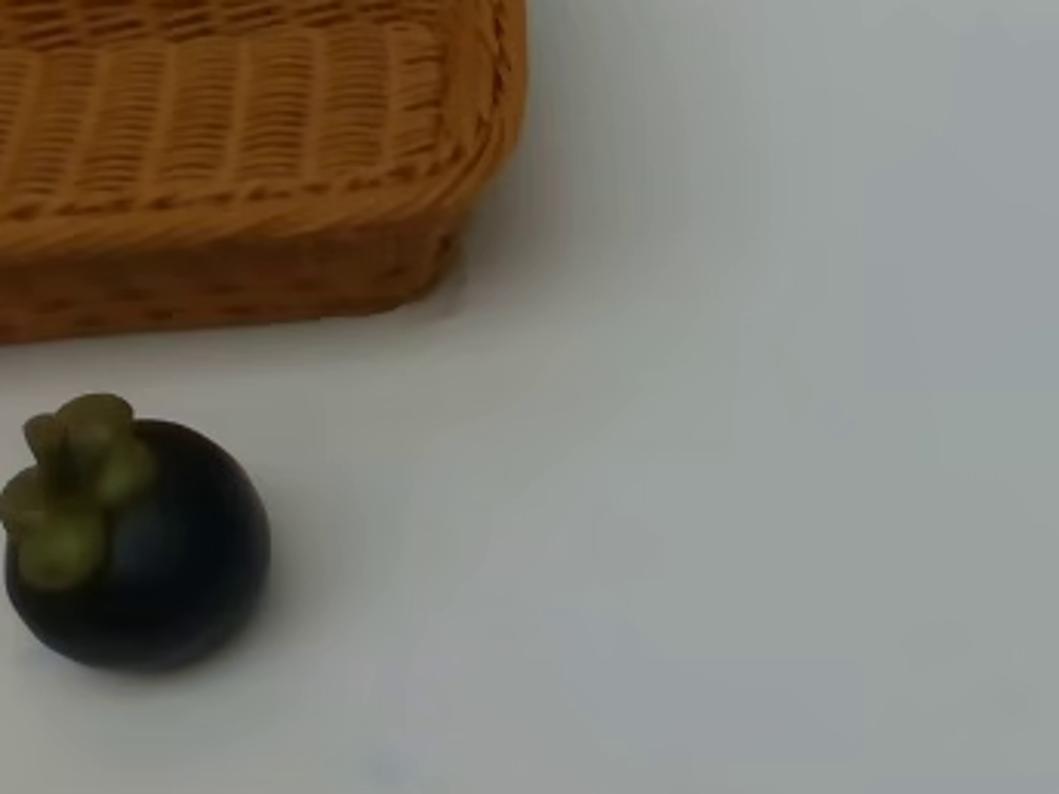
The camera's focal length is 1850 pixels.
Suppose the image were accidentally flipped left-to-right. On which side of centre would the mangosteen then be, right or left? right
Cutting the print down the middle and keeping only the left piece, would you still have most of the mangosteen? yes
